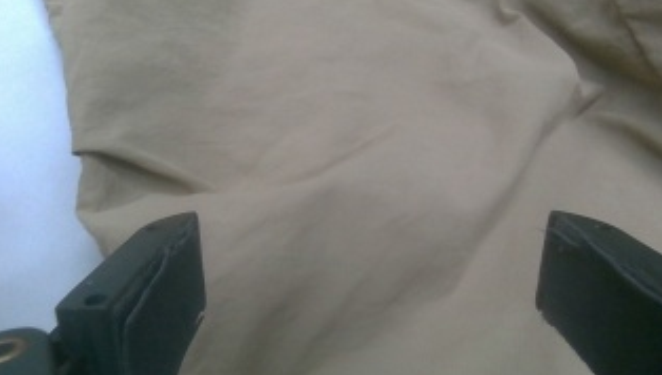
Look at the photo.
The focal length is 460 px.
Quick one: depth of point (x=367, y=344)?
~157 mm.
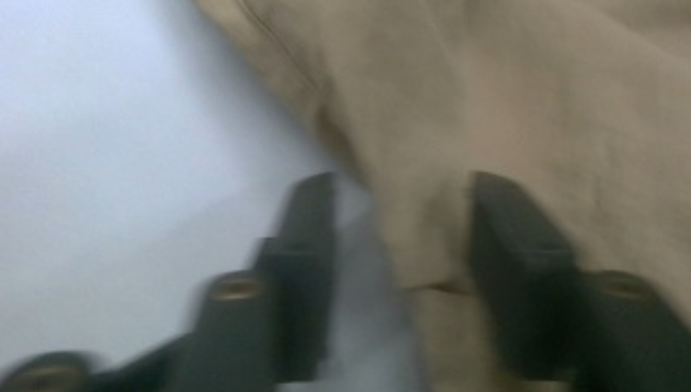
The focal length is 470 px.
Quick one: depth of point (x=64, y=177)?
~127 mm.
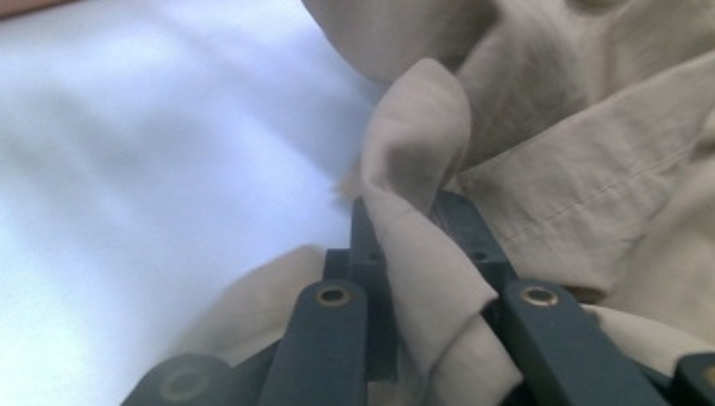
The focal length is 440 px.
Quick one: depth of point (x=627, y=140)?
~124 mm.
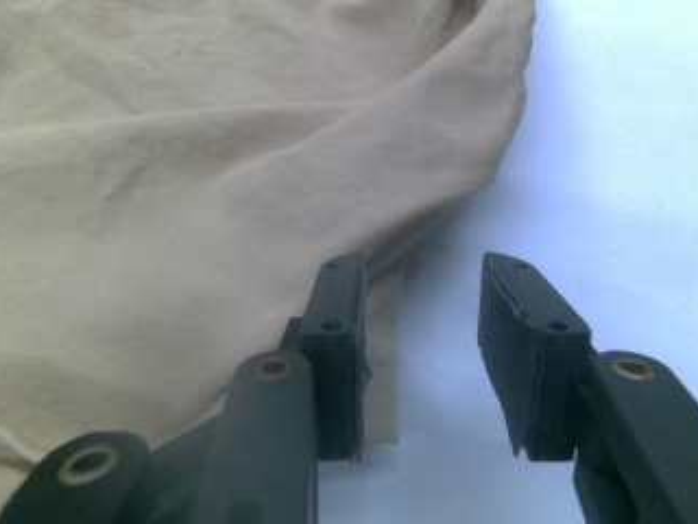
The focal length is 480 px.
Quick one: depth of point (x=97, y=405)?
~130 mm.
